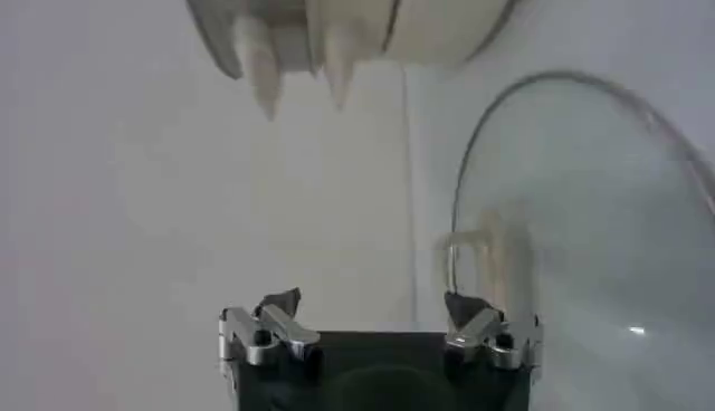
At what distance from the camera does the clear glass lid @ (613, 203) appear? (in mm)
188 mm
